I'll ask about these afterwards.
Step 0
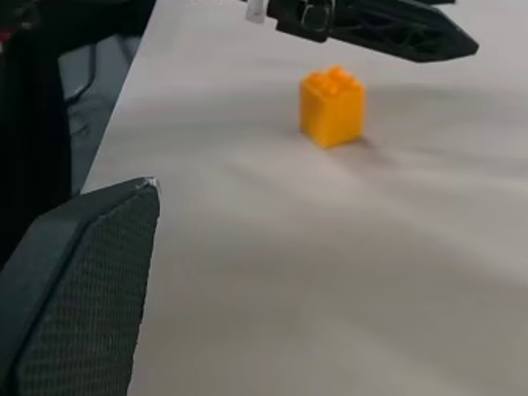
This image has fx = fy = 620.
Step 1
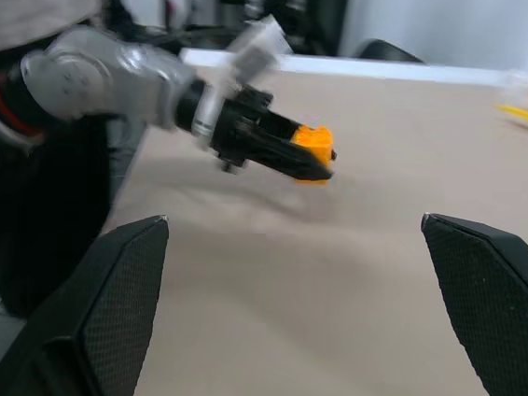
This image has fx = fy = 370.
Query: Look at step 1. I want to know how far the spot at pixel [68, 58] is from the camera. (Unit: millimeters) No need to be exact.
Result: 272 mm
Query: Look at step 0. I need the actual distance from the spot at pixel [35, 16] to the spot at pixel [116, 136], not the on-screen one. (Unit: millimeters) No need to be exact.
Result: 90 mm
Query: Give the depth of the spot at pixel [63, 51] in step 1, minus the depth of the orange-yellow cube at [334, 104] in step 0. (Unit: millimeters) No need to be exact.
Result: -80 mm
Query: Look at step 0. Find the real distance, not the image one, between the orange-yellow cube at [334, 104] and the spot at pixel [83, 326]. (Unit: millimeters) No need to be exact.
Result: 294 mm
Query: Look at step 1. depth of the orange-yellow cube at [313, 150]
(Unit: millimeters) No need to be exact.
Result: 313 mm
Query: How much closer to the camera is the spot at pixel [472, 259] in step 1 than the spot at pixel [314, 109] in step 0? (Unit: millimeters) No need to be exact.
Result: 282 mm
